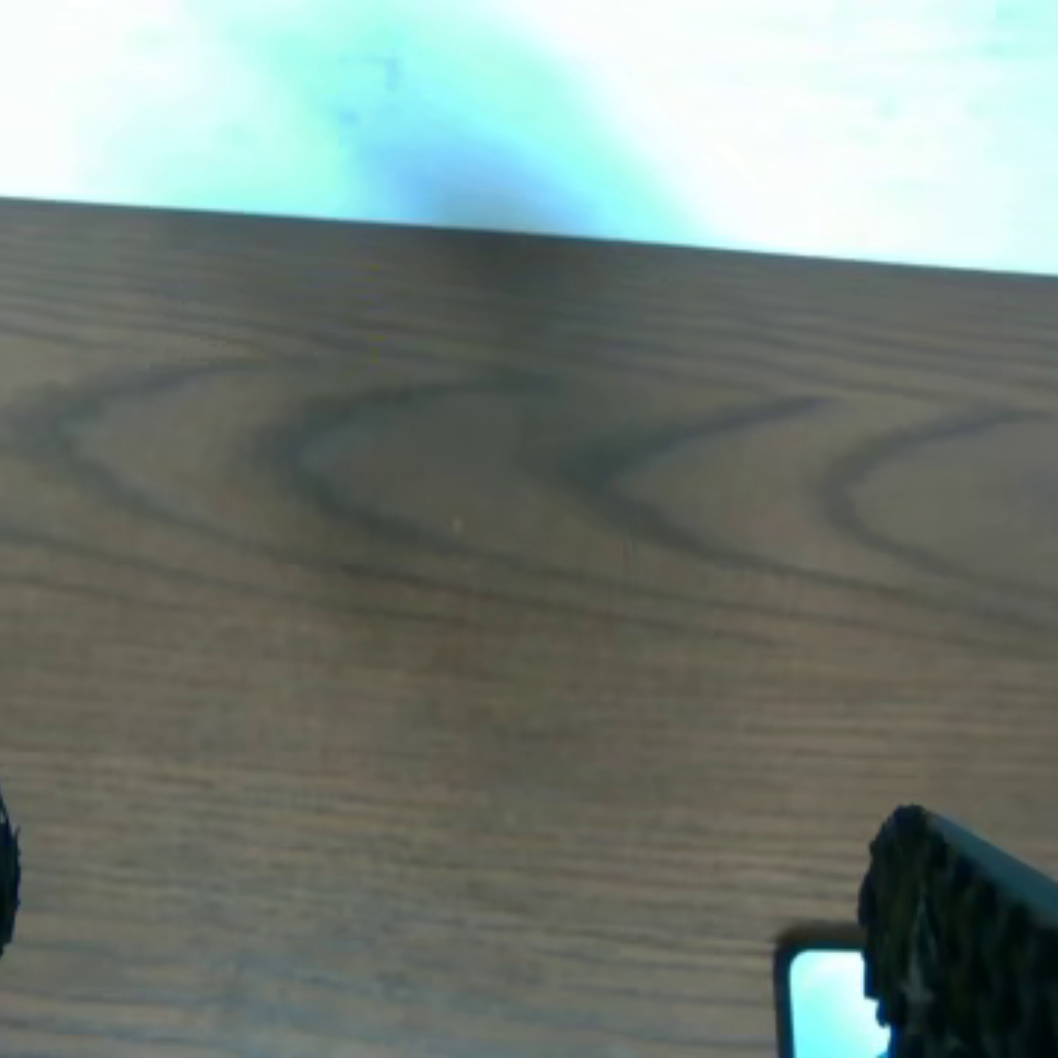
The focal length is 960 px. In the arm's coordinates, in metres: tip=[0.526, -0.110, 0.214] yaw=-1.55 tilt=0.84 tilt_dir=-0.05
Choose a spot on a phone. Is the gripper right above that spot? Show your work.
Phone: pixel (827, 1015)
Spot straight below the gripper: (377, 896)
Offset right in the image ≈ 0.133 m
Offset up in the image ≈ -0.032 m
Image right, in the arm's axes = (cos(yaw), sin(yaw)) = (cos(-1.55), sin(-1.55)) = (0.021, -1.000)
Image up, in the arm's axes = (-sin(yaw), cos(yaw)) = (1.000, 0.021)
Move = offset right * image right + offset up * image up = 0.133 * (0.021, -1.000) + (-0.032) * (1.000, 0.021) = (-0.029, -0.134) m
Target = tip + move = (0.526, -0.110) + (-0.029, -0.134) = (0.497, -0.244) m
Distance to move = sqrt((-0.029)^2 + (-0.134)^2) = 0.137 m
Lined up (within 0.02 m)? 0.137 >= 0.02, so no
